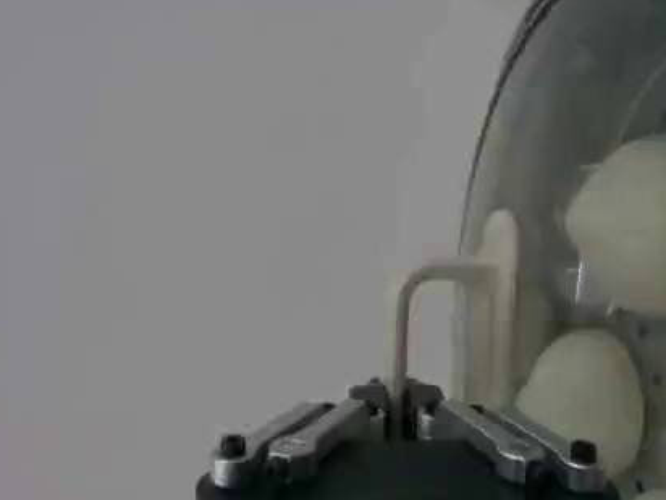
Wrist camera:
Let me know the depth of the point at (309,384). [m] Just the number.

0.540

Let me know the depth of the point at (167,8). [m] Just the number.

0.548

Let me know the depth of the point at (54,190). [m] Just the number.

0.545

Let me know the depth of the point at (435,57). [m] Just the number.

0.546

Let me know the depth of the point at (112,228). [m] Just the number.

0.542

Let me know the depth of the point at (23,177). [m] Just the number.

0.546

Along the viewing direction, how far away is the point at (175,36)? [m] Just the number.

0.547

